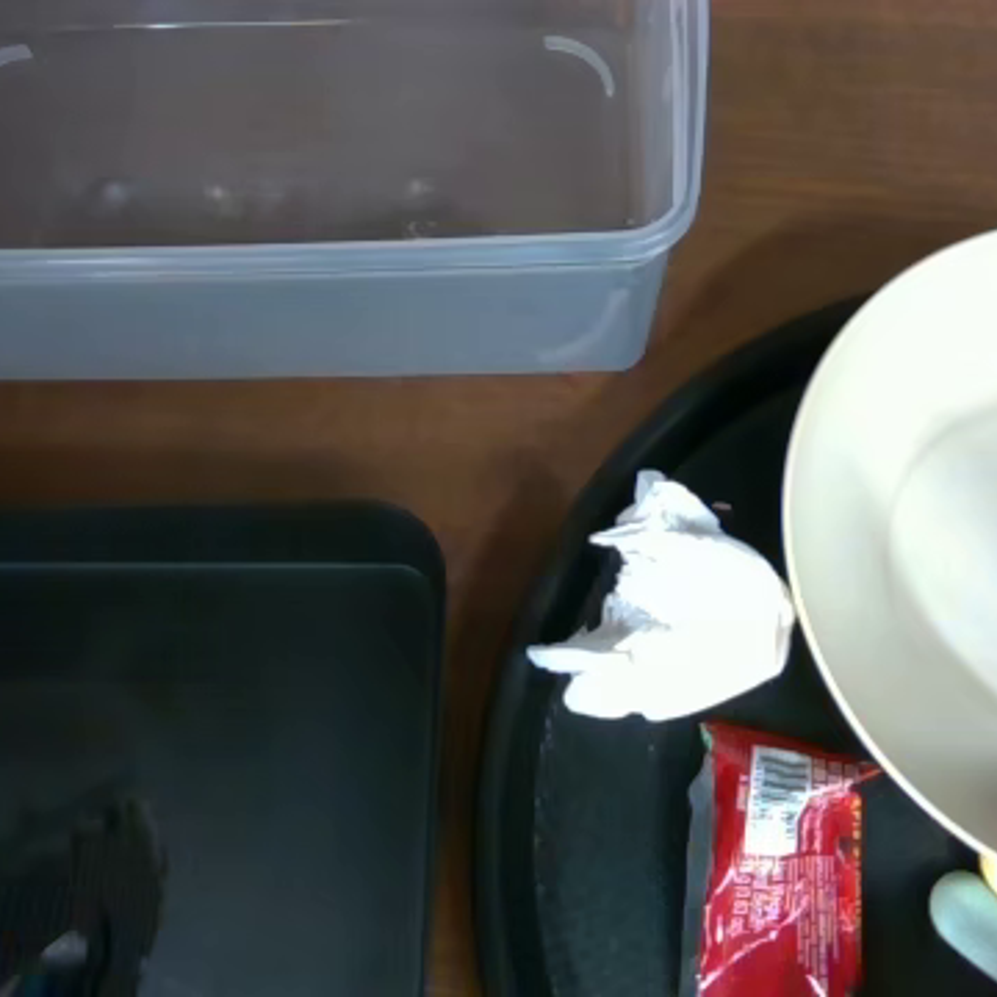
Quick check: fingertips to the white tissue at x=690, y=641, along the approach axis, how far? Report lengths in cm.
For the fingertips to be even with the white tissue at x=690, y=641, the arm must advance 14.4 centimeters.

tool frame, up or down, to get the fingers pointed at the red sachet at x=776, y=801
For pointing at the red sachet at x=776, y=801, the required vertical shift in the gripper's own frame is down.

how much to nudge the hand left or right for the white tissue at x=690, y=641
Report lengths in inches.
The lateral move that lines the hand up with the white tissue at x=690, y=641 is 1.0 inches right.

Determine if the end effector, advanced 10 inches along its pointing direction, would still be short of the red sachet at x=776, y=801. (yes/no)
No

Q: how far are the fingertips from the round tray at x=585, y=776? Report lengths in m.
The Euclidean distance from the gripper fingertips to the round tray at x=585, y=776 is 0.191 meters.

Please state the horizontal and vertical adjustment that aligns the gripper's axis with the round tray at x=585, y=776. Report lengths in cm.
In gripper coordinates, pointing the fingers straight at the round tray at x=585, y=776 calls for a shift of 0.5 centimeters left and 12.7 centimeters down.

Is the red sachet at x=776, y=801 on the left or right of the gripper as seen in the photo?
For alignment with the red sachet at x=776, y=801, the direction of travel is right.

